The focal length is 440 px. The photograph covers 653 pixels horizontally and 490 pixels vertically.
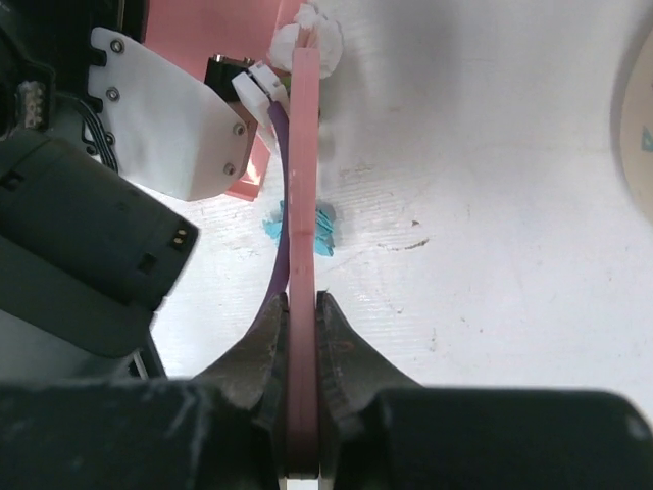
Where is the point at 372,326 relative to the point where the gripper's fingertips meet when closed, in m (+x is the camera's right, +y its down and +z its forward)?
(0.044, 0.045, 0.194)

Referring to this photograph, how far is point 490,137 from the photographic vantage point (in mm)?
277

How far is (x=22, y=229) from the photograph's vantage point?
0.100m

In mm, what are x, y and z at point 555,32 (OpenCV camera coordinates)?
(129, -120, 252)

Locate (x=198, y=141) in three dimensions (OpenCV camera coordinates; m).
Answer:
(-0.056, -0.045, 0.189)

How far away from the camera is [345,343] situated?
9.7cm

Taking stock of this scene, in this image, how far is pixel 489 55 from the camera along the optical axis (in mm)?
260

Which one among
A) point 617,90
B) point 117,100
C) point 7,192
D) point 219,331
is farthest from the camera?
point 219,331

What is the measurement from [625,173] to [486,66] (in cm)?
10.3

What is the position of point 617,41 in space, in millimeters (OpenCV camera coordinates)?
(162, -113, 250)

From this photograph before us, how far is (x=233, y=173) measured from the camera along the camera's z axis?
0.216 m

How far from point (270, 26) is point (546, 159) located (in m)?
0.190

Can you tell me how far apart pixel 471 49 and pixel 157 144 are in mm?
187

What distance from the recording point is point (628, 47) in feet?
0.824

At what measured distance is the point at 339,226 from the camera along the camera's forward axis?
0.313 metres

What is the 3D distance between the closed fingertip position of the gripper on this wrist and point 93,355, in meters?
0.069

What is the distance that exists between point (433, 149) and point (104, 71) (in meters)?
0.193

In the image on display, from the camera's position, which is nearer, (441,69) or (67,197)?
(67,197)

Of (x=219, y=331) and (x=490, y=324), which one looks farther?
(x=219, y=331)

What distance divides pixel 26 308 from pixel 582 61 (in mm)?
293

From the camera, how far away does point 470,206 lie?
296 mm

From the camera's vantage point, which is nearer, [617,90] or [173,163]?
[173,163]

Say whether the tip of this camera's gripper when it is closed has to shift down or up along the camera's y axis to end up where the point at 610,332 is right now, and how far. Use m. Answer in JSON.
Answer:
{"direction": "down", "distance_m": 0.045}

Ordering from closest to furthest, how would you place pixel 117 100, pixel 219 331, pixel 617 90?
pixel 117 100 < pixel 617 90 < pixel 219 331

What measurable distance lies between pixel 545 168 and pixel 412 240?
0.094 m

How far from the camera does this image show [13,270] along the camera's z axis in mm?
91

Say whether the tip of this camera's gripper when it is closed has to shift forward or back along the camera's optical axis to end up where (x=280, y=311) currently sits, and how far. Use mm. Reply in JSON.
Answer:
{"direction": "back", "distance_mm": 29}
